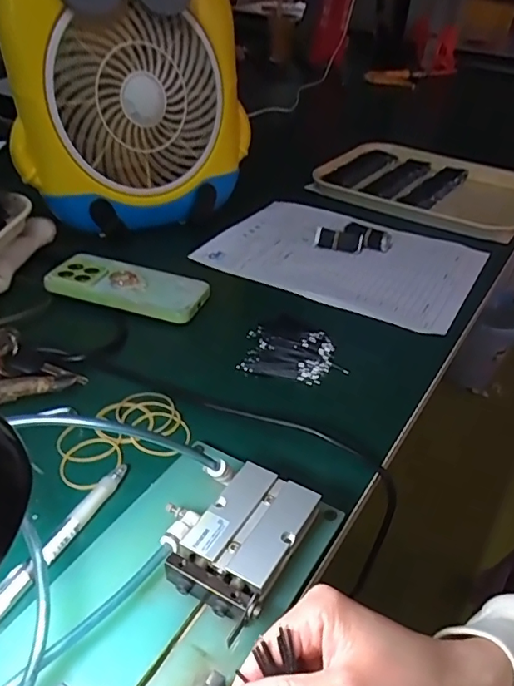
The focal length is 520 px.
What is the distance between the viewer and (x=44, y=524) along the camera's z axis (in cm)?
31.7

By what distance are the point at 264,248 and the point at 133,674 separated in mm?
498

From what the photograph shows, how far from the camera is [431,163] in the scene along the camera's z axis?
2.874 feet

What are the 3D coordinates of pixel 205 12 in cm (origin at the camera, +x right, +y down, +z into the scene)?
(-5.3, -33.2, 60.2)

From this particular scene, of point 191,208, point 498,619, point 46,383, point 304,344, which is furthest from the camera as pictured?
point 191,208

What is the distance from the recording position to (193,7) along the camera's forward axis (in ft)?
1.920

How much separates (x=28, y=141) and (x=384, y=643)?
1.883 feet

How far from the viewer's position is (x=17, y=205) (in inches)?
23.57

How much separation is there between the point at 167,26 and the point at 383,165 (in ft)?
1.446

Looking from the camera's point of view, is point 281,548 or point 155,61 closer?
point 281,548

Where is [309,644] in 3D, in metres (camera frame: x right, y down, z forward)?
(0.025, 0.144, 0.225)

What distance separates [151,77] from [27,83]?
0.392 ft

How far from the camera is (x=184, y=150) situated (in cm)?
64.0

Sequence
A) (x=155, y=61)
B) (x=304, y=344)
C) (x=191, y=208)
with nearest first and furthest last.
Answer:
1. (x=304, y=344)
2. (x=155, y=61)
3. (x=191, y=208)

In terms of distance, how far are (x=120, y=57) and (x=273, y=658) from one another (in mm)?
560

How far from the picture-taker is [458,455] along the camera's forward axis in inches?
68.91

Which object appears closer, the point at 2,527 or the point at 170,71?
the point at 2,527

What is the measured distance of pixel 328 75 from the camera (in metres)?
1.272

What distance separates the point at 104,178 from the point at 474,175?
0.565m

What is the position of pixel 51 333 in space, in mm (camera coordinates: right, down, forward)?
(-188, -5, 485)

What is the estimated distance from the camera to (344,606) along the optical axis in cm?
23.5

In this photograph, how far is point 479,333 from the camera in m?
1.460
